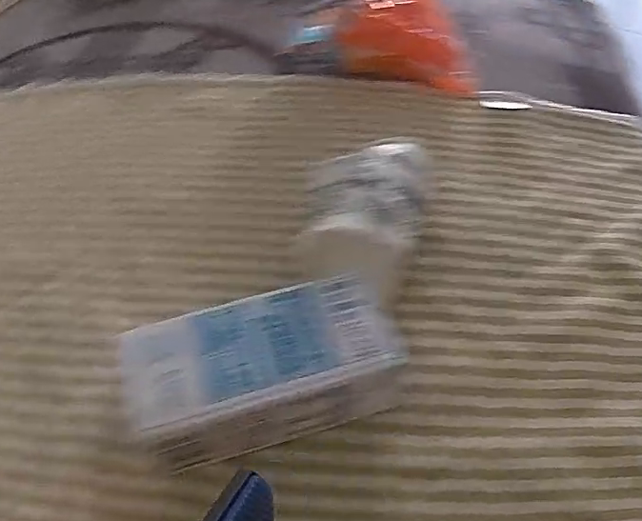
(1) Does the spot at pixel x=486, y=356 lie farther from the camera than the spot at pixel x=504, y=215? Return a boolean.
Solution: False
(2) What depth does the camera see the spot at pixel x=48, y=24 at (inches)? Answer in a sentence.
Solution: It's roughly 20.8 inches from the lens.
(3) Determine whether the spot at pixel x=228, y=243 is positioned farther from the camera than the spot at pixel x=232, y=120. Return a boolean.
Solution: False
(4) Find the distance between the spot at pixel x=455, y=502 and the camera. Measure in inches. Tell me briefly.
Solution: 8.7 inches or so.
(5) Find the distance between the spot at pixel x=516, y=310 and the camera. Measure in inches. Tell me briefly.
Solution: Approximately 11.1 inches.
